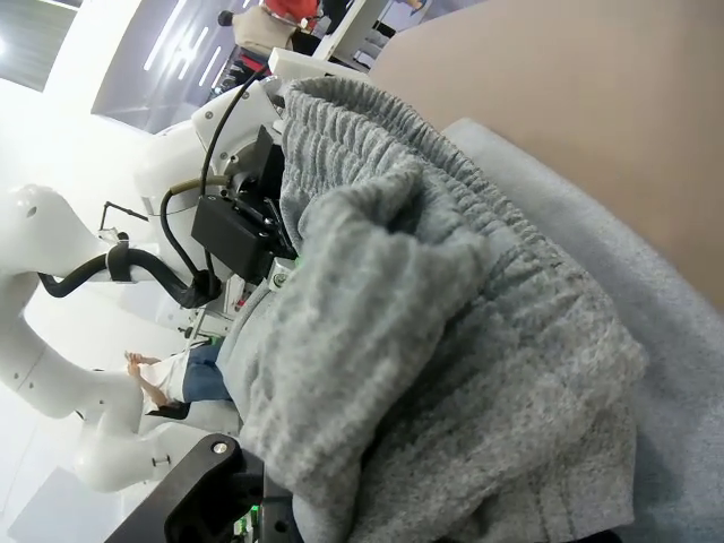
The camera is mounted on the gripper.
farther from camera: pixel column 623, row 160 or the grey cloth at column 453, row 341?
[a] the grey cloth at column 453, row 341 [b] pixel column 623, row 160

b

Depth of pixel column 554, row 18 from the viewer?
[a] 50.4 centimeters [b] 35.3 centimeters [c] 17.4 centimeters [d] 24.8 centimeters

d

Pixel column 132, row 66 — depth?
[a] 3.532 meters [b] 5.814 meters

a

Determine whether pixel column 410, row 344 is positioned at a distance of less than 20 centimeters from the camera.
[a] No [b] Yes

b

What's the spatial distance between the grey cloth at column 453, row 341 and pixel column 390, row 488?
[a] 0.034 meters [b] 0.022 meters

a

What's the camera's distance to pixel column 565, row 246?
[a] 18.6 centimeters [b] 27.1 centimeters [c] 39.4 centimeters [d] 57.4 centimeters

a

